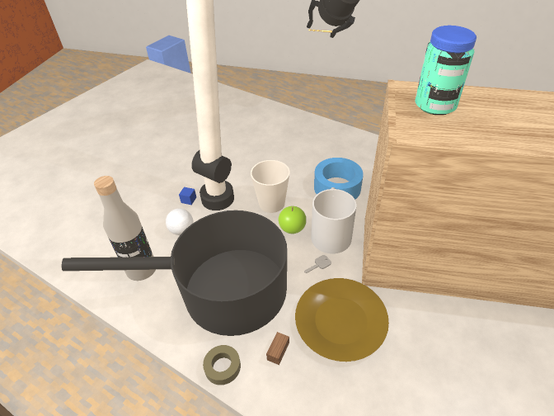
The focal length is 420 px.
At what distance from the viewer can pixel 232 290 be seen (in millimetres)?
801

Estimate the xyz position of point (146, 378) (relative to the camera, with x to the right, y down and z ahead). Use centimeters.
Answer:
(-46.9, 61.4, 152.7)

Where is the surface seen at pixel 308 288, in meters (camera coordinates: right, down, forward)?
(0.060, 0.152, 0.782)

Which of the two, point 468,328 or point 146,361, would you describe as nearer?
point 468,328

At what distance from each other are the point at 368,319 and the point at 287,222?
254mm

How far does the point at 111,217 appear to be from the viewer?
0.719 m

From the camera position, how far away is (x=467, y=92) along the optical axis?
0.654 m

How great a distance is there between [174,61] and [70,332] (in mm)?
1239

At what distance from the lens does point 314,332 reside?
727 millimetres

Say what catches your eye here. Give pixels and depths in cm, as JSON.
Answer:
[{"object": "block", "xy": [278, 348], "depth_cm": 69.2}, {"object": "key", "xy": [320, 262], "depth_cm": 83.9}, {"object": "pot", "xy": [218, 271], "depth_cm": 83.4}]

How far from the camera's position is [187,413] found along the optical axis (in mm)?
1433

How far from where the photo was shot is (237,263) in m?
0.845

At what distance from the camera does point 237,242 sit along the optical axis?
2.799ft

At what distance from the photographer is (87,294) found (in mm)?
812

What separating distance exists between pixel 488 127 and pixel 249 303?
0.448m

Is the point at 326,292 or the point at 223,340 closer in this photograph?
the point at 223,340

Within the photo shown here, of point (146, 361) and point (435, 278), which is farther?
point (146, 361)

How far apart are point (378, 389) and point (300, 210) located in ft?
1.229
